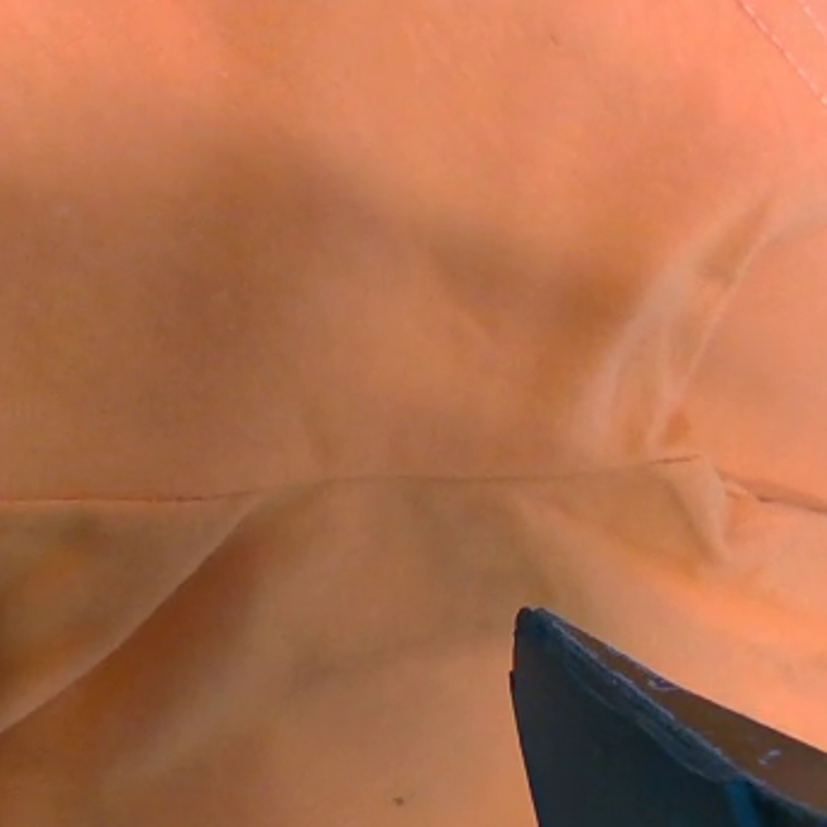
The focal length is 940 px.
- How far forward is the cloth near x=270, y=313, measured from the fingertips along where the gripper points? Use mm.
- ~36 millimetres.
